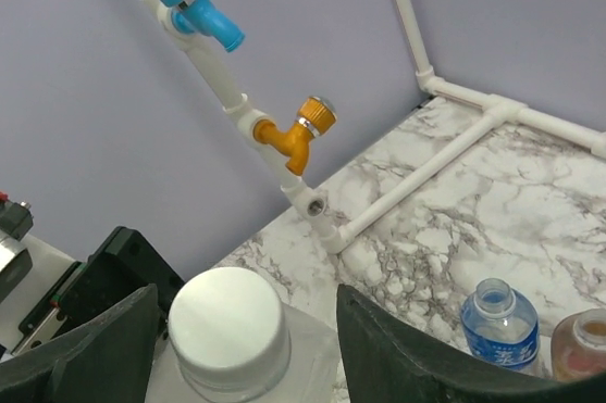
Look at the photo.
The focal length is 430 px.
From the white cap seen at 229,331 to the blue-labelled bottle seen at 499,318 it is 11.6 in.
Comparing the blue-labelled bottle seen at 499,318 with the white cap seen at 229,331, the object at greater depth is the blue-labelled bottle.
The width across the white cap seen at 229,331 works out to 1.5 in.
